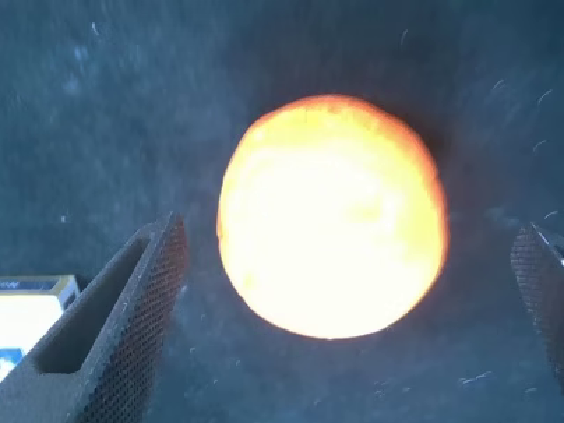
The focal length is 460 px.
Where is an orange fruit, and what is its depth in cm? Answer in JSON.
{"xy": [332, 231], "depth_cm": 11.9}
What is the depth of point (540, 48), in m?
0.158
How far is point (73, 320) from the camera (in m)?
0.088
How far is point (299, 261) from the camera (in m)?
0.123
